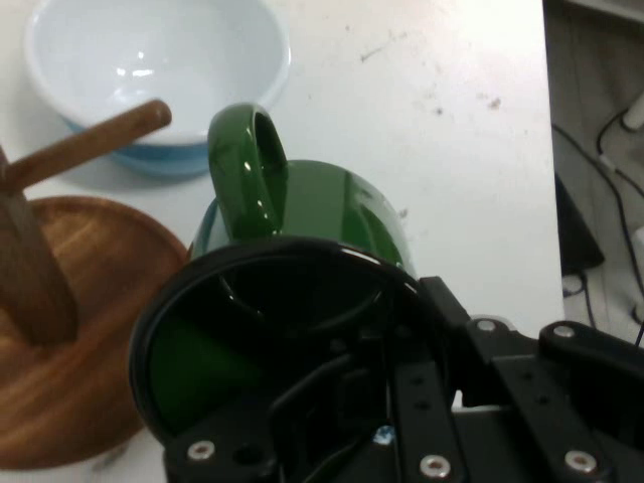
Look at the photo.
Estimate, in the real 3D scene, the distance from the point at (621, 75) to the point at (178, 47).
1488 millimeters.
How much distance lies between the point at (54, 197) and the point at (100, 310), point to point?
73 millimeters.
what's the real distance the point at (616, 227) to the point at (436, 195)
1062 millimeters.
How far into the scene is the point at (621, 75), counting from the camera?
1584 millimeters.
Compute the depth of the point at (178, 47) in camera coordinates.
411 millimeters.
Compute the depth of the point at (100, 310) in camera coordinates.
316 millimeters.
